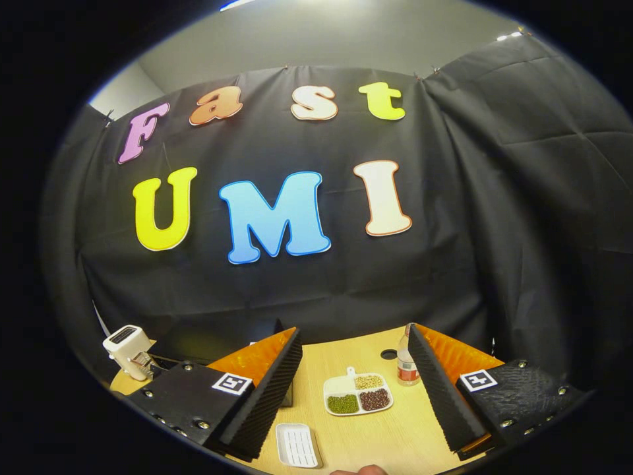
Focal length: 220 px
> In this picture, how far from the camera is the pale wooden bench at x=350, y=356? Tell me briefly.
The pale wooden bench at x=350, y=356 sits about 52.0 cm away.
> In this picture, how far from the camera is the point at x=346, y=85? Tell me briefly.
The point at x=346, y=85 sits about 72.0 cm away.
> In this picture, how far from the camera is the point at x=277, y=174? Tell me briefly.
The point at x=277, y=174 sits about 67.7 cm away.
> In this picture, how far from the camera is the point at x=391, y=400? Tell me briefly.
The point at x=391, y=400 sits about 30.4 cm away.
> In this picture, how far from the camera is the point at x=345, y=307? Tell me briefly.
The point at x=345, y=307 sits about 66.2 cm away.
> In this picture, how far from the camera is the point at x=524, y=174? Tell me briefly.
The point at x=524, y=174 sits about 43.1 cm away.
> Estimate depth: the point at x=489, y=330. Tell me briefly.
I'd say 60.2 cm.
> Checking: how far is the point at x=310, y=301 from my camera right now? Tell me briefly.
Roughly 66.2 cm from the viewpoint.
